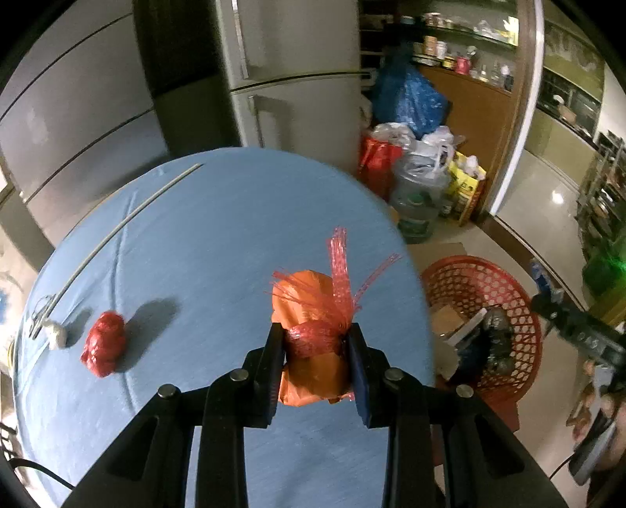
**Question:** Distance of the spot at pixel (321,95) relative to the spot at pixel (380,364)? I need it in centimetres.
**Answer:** 90.6

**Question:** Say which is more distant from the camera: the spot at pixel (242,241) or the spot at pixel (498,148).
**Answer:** spot at pixel (498,148)

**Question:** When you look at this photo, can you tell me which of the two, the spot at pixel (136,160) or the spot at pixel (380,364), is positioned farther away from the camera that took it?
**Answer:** spot at pixel (136,160)

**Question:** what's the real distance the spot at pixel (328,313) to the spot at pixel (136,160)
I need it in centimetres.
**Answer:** 75.9

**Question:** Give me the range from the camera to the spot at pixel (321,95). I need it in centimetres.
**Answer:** 70.7

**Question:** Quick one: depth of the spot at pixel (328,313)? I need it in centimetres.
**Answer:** 11.4

